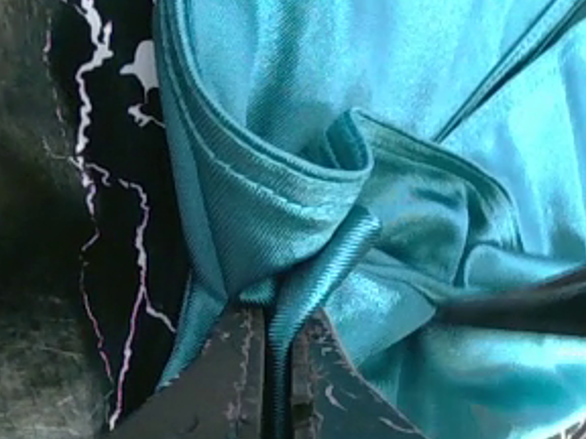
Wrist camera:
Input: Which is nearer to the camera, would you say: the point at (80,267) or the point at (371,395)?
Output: The point at (371,395).
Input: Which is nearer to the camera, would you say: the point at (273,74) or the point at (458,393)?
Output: The point at (273,74).
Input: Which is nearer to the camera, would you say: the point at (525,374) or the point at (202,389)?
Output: The point at (202,389).
